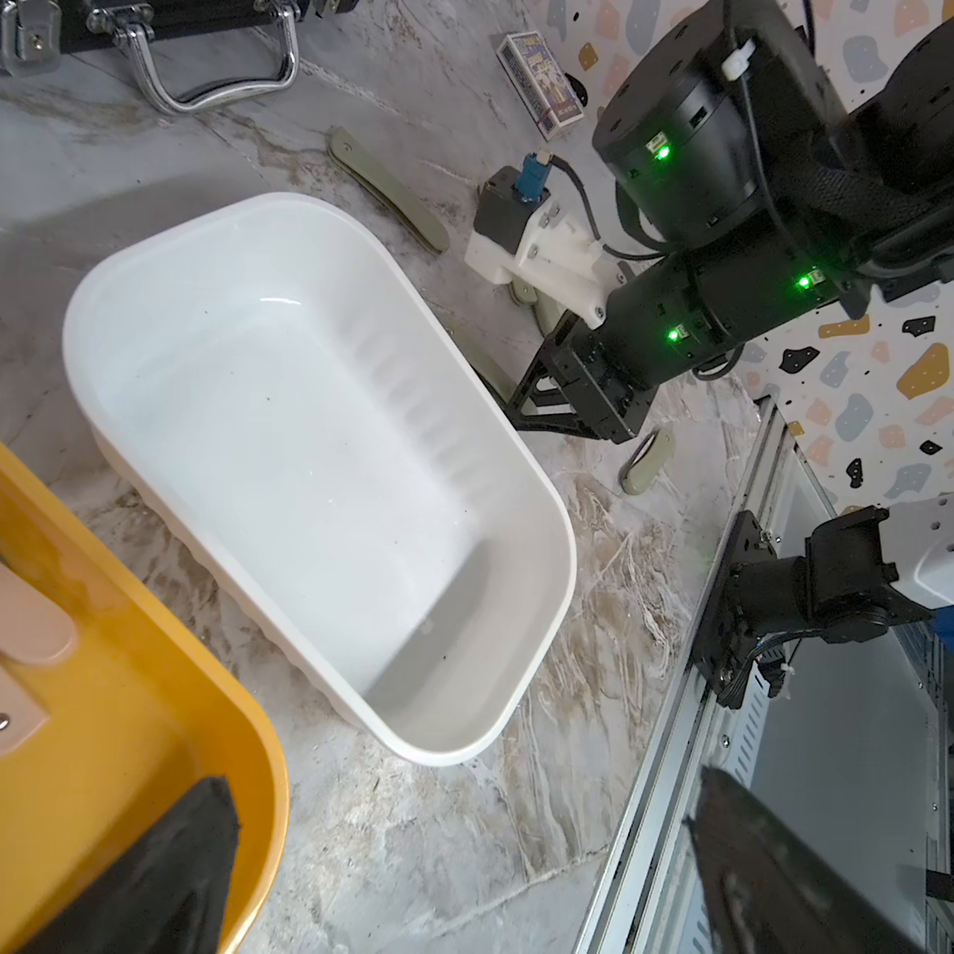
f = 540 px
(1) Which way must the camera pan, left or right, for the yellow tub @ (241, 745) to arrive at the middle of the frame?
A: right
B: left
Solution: B: left
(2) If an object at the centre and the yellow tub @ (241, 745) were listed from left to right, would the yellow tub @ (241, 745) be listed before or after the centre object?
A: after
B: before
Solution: B: before
